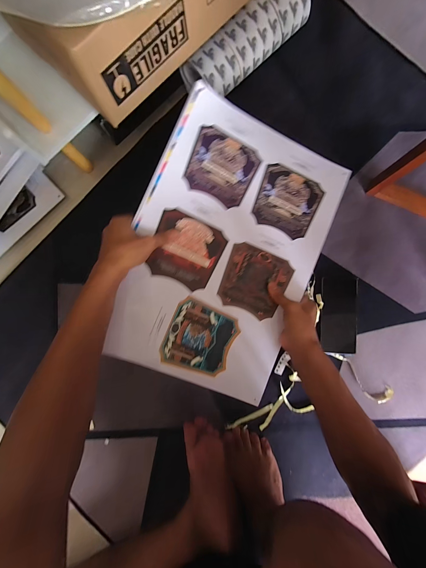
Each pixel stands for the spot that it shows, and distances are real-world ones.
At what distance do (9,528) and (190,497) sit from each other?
35.7cm

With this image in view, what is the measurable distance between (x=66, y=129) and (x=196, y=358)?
49.2 cm

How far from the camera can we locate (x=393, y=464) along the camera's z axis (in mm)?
323

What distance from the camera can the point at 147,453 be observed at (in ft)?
1.680

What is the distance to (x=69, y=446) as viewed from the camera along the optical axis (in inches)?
9.84

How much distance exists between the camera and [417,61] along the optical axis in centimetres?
56.7

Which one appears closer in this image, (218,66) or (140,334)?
(140,334)

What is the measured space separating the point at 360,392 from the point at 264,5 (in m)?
0.860

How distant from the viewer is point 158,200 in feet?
1.289

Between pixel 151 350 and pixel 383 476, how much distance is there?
38.4cm

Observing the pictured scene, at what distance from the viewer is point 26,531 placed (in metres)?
0.204

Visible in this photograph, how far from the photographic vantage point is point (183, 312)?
1.337 ft

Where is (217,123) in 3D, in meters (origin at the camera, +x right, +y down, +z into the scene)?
(0.008, -0.292, 0.416)

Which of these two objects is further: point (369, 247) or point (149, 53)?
point (369, 247)

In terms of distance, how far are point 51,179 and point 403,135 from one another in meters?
0.850

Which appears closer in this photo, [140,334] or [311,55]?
[140,334]

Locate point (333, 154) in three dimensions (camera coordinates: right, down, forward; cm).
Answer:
(28.8, -31.0, 54.6)

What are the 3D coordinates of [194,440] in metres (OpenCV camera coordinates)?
(-0.038, 0.323, 0.472)

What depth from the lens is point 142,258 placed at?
0.347 m

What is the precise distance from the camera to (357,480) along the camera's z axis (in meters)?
0.337

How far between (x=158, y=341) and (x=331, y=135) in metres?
0.621

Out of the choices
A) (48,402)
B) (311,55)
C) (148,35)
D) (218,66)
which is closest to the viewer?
(48,402)

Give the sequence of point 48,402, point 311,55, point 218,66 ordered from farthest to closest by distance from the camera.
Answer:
1. point 311,55
2. point 218,66
3. point 48,402
